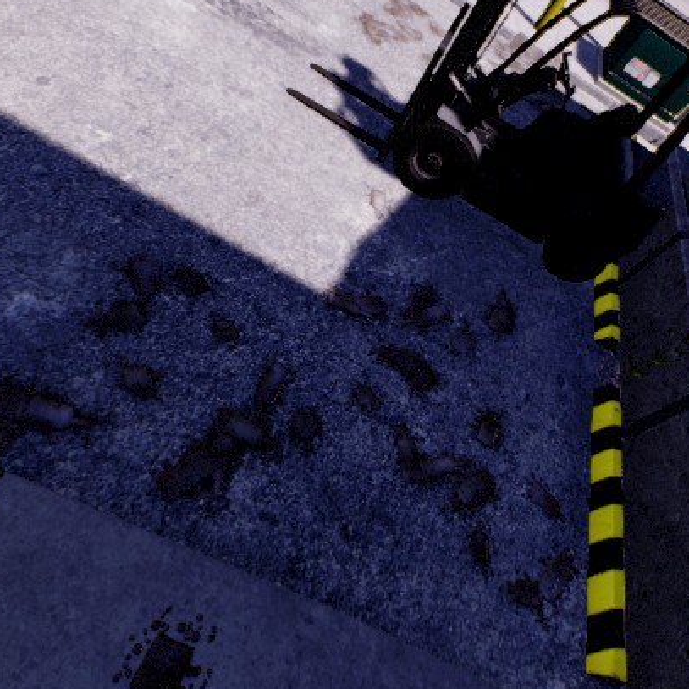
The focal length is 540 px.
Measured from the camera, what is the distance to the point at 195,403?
10.7 ft

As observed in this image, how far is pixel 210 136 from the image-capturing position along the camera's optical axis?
14.5 feet

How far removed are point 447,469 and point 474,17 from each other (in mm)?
3472

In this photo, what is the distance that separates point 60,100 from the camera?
4.02 m

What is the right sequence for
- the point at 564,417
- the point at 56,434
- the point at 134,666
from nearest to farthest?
the point at 134,666 < the point at 56,434 < the point at 564,417

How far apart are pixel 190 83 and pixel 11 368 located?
9.61 feet

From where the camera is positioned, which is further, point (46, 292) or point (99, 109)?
point (99, 109)

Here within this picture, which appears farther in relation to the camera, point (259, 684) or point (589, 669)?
point (589, 669)

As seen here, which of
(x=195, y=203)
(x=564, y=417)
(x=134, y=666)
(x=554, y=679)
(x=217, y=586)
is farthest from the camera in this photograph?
(x=564, y=417)

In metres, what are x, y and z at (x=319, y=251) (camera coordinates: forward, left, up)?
(4.24, 0.19, 0.74)

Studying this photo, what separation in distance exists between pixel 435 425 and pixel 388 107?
351 cm

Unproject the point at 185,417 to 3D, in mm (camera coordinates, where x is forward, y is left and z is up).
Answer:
(3214, 892, -400)

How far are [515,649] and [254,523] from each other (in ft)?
5.59

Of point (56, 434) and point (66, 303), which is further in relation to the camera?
point (66, 303)

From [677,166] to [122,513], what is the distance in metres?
6.46

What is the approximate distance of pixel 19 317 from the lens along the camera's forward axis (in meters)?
3.15

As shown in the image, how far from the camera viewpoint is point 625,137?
16.3ft

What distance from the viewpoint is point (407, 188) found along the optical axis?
5086mm

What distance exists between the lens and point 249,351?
11.7 ft

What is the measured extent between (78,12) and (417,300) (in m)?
3.76

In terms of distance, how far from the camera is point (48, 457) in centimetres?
287

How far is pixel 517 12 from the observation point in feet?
27.8

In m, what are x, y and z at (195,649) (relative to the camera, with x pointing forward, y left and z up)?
(2.44, 0.61, -1.26)
